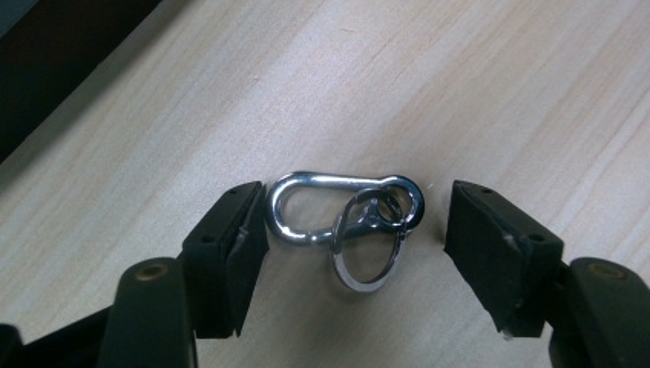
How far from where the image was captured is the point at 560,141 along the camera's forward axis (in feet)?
0.370

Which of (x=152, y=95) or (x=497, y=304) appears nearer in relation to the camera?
(x=497, y=304)

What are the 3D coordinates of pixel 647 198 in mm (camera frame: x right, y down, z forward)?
(111, 5, 113)

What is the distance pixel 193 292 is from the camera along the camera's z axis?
0.213 feet

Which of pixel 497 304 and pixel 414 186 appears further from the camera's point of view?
pixel 414 186

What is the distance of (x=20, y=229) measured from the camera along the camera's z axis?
10.5cm

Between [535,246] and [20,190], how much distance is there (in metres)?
0.143

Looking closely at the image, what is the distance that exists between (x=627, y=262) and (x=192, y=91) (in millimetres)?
157

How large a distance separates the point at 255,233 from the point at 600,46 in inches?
5.15

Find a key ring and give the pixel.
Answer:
(361, 281)

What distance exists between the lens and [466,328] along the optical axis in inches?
4.34

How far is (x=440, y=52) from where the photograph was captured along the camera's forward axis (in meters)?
0.112

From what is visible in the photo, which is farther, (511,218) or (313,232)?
(313,232)

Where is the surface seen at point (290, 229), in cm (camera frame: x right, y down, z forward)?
(-1.1, 1.4, 10.7)

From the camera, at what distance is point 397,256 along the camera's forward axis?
0.108m

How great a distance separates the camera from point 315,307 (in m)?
0.108

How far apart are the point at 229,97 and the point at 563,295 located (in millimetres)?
102

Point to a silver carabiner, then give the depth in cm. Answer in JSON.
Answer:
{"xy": [338, 180], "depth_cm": 10.7}

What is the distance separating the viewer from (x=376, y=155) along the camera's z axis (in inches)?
4.34
